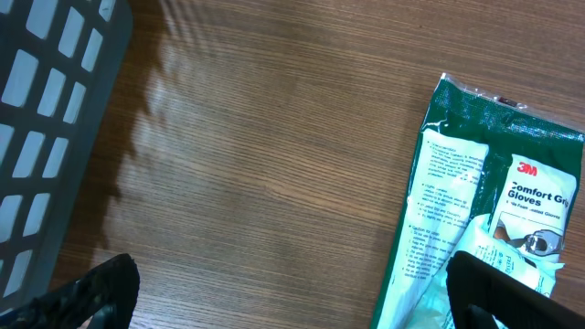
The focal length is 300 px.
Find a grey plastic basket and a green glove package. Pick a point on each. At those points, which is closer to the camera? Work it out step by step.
Grey plastic basket: pixel (64, 36), depth ~ 16.4 cm
Green glove package: pixel (496, 169), depth ~ 23.3 cm
Comparison: 16.4 < 23.3
Closer to the camera: grey plastic basket
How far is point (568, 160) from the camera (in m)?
0.242
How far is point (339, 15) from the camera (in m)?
0.256
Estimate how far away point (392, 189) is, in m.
0.244
